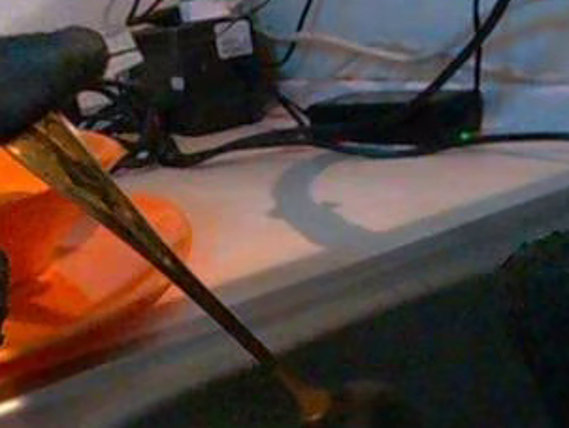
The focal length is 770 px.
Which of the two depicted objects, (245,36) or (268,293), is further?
(245,36)

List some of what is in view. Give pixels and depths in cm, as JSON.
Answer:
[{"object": "brass spoon", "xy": [147, 253], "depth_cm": 22.1}]

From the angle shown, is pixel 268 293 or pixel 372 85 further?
pixel 372 85

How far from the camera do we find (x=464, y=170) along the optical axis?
463 mm

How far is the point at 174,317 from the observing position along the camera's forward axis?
0.306m

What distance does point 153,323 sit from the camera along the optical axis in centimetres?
30.3

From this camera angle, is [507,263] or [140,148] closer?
[507,263]

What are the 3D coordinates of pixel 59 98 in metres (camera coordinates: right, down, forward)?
(-0.061, -0.031, 0.200)

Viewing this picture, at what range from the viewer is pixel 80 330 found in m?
0.287

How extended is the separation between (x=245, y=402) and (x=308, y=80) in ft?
1.652

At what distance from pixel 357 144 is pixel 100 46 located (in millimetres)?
388

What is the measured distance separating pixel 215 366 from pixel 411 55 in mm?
381

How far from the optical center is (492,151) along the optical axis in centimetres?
49.2

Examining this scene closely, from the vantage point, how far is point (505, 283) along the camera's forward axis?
0.323 ft

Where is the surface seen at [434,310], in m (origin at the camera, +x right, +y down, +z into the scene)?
(0.062, 0.040, 0.319)

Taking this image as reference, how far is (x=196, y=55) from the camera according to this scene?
2.366 feet

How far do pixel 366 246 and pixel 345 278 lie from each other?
0.044 m

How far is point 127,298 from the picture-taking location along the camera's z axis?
0.311m
